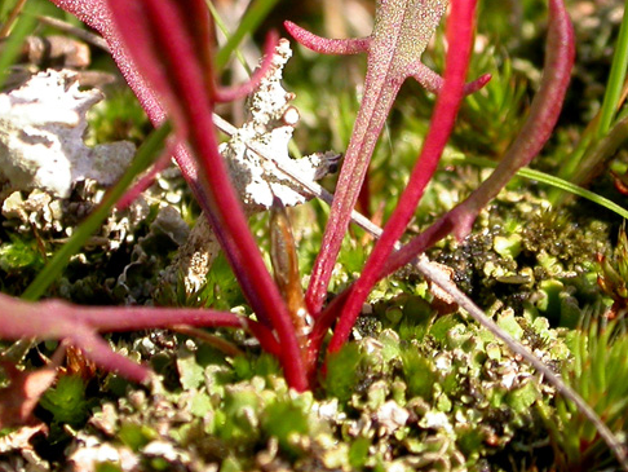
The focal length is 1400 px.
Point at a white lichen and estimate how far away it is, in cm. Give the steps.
Location: (272, 144)
Edge pixels: (272, 204), (279, 42)
Size in pixels = √((279 − 272)² + (204 − 42)²) = 162 px
Actual size ≈ 1.0 cm
Distance from the camera = focal length × actual size ÷ size in pixels = 1400 × 1.0 ÷ 162 = 8.6 cm
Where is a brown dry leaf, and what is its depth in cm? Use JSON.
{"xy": [0, 406], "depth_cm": 8.0}
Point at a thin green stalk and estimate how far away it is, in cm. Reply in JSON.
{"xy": [38, 281], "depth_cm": 7.8}
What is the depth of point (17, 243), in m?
0.095
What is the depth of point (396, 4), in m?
0.089
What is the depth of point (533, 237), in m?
0.096
